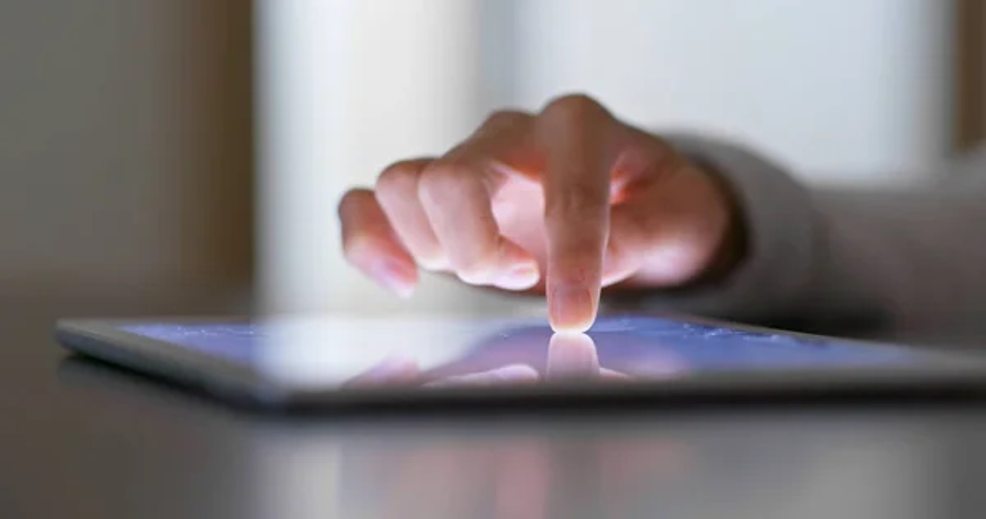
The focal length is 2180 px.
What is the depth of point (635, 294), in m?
0.905
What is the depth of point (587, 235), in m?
0.714
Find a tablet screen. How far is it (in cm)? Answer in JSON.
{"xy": [502, 350], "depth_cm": 61.1}
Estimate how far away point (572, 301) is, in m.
0.668
